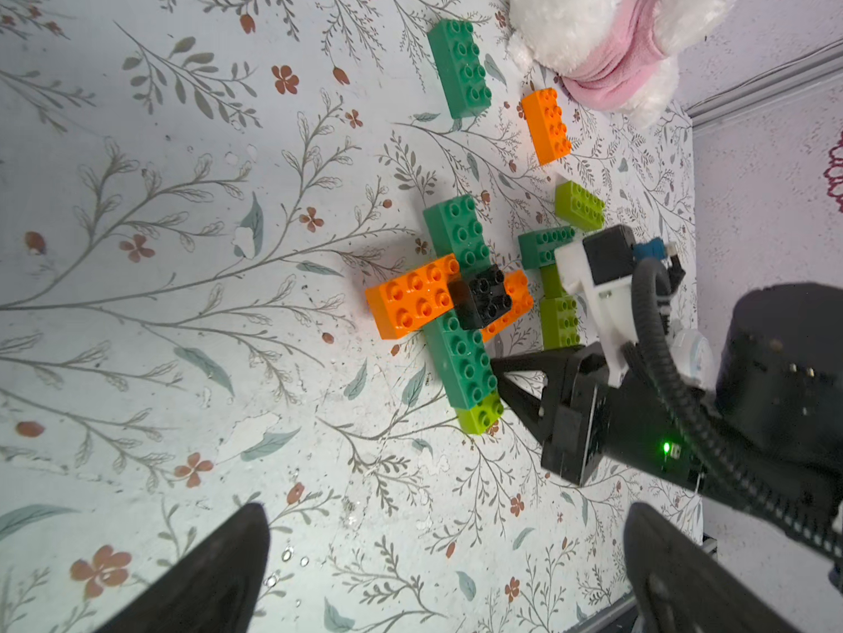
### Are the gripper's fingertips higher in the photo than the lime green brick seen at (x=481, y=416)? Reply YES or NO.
NO

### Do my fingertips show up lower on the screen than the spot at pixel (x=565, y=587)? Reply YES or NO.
NO

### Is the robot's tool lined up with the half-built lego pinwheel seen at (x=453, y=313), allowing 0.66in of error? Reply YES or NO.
NO

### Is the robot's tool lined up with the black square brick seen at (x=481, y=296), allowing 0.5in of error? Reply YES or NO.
NO

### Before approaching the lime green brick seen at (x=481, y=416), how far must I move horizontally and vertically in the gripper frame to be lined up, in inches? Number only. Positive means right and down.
(0.9, 4.1)

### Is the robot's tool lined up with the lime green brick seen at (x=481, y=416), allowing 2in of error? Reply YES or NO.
NO

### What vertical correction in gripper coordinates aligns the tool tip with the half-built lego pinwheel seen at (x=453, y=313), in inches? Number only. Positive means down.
1.2

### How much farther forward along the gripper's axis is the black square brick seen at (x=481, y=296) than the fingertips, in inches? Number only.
6.5

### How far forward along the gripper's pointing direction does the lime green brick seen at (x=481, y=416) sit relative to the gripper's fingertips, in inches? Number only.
6.0

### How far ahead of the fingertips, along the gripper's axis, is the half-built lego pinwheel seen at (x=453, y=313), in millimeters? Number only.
165

